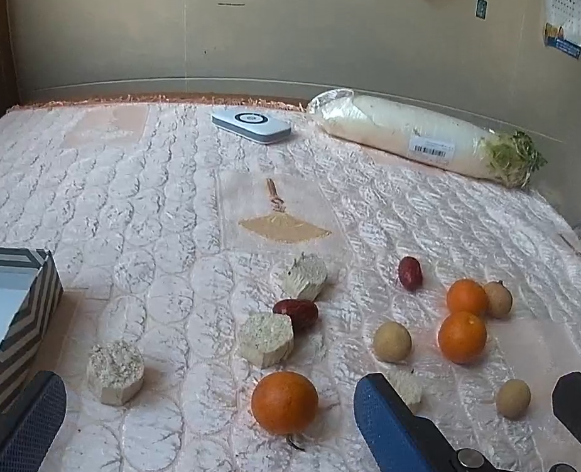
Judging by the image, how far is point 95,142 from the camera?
1.378 feet

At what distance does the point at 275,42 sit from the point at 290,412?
736mm

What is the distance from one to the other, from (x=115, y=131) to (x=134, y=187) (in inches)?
6.31

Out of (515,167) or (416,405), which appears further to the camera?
(515,167)

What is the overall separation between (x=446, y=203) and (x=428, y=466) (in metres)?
0.388

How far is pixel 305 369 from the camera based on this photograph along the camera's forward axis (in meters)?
0.215

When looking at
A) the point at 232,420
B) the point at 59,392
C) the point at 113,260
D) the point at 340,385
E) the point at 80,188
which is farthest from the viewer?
the point at 80,188

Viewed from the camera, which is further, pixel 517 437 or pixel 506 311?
pixel 506 311

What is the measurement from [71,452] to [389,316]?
0.216m

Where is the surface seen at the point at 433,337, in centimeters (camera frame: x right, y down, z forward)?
(10.2, 6.7, 25.2)

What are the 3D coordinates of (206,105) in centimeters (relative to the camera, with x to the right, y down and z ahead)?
(-12.0, -20.1, 56.0)

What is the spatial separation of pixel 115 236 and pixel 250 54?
58.9 cm

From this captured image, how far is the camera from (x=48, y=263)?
0.199 meters

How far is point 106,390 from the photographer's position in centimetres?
16.3

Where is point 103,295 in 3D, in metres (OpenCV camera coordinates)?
(-0.122, 0.038, 0.230)

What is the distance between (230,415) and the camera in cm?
18.2

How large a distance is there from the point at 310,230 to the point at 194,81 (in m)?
0.558

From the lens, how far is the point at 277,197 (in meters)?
0.367

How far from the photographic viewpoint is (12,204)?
0.981 ft

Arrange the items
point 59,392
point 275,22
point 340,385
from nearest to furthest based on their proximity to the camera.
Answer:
point 59,392 → point 340,385 → point 275,22

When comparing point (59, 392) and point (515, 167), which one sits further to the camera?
point (515, 167)

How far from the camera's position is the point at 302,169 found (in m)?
0.422

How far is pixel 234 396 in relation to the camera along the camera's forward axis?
192 millimetres
